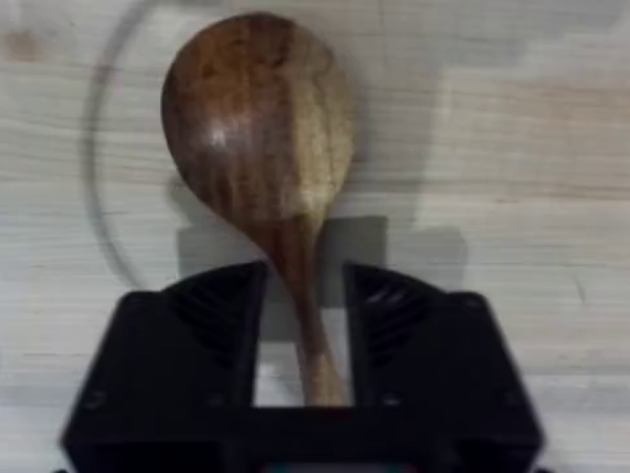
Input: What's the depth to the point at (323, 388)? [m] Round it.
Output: It's roughly 0.22m from the lens.
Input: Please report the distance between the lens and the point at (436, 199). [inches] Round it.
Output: About 8in from the camera.
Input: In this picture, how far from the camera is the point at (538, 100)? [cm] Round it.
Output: Estimated at 19cm.
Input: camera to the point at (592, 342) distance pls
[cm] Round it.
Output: Roughly 23cm from the viewpoint.
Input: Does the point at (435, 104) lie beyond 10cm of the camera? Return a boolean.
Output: True
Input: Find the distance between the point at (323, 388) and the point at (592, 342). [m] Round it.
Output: Around 0.13m, point to point.
